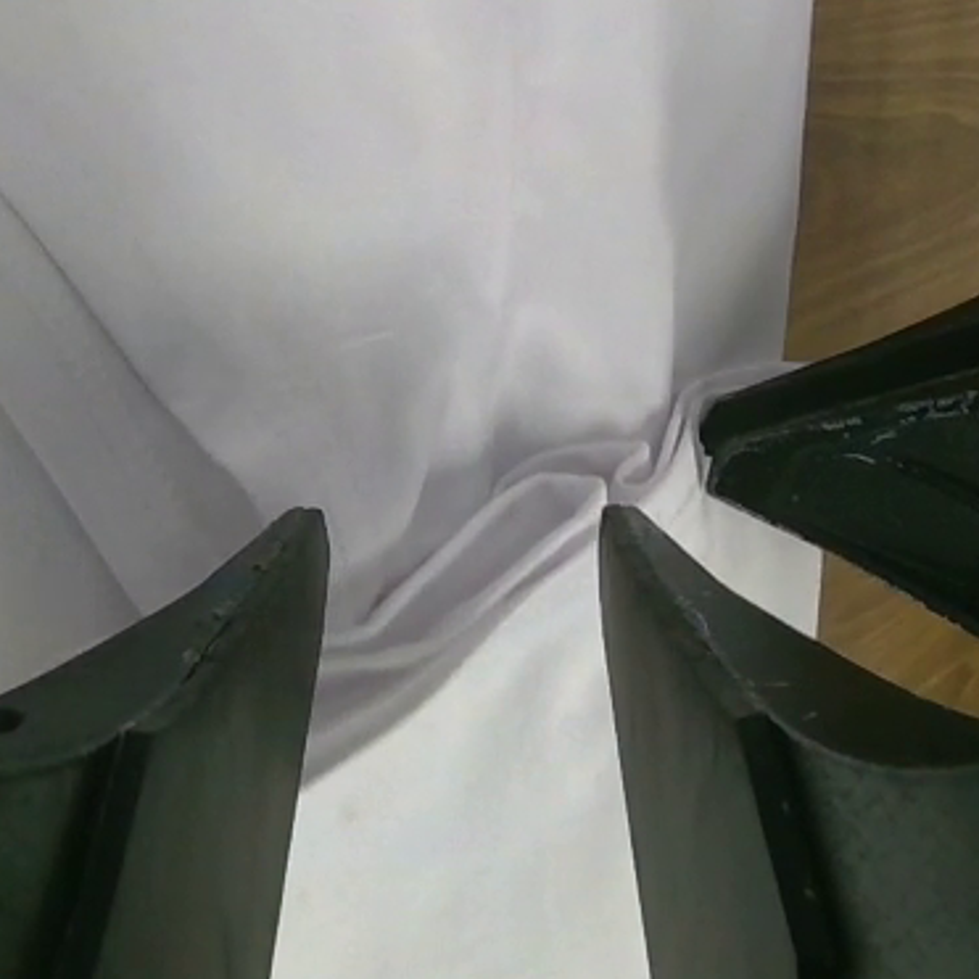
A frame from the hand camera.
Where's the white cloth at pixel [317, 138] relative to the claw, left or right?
I'd say left.
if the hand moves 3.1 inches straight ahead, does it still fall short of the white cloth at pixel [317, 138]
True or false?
false
